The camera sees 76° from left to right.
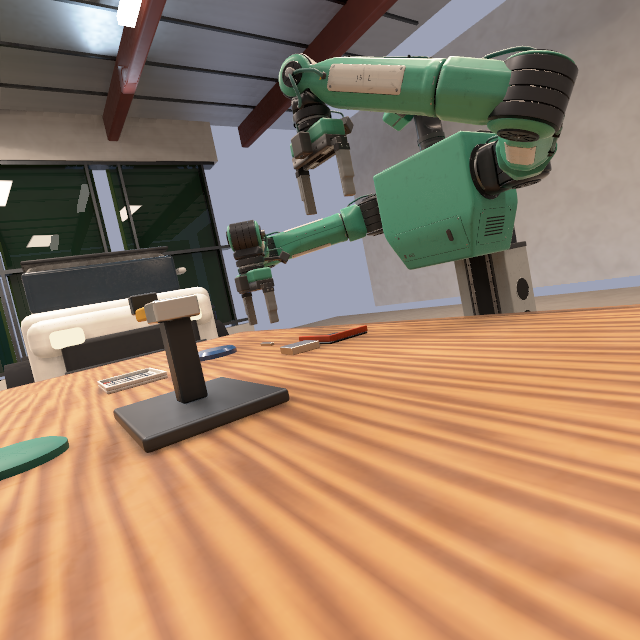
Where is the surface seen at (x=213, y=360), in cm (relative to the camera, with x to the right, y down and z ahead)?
(-24.6, 9.4, 94.5)

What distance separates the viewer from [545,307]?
20.541 ft

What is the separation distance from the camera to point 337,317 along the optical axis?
12714 millimetres

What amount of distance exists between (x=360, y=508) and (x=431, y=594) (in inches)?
2.58

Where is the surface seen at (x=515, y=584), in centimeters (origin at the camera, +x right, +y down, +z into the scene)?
(6.6, 9.0, 13.9)

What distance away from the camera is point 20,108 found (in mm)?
8625

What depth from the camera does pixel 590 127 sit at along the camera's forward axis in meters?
7.989

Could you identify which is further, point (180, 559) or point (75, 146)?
point (75, 146)

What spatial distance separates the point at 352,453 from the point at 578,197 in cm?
1004.9

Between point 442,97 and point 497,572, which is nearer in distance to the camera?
point 497,572

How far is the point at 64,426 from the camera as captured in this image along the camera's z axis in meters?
0.550

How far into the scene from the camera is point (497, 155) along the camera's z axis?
86.2cm

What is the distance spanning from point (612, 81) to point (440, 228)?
30.312 feet

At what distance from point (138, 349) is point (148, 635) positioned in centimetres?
472.8

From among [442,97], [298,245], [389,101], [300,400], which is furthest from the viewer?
[298,245]

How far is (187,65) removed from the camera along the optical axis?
832.4 centimetres

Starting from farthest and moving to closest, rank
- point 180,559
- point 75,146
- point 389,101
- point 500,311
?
point 75,146 → point 500,311 → point 389,101 → point 180,559

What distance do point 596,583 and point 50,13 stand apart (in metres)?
8.907

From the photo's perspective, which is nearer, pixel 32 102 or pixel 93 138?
pixel 32 102

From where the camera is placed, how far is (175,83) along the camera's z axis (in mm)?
8873

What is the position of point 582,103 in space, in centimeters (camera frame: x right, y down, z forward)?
(514.0, -423.9, 801.4)

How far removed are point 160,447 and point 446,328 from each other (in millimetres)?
515

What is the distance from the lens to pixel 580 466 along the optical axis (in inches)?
7.95
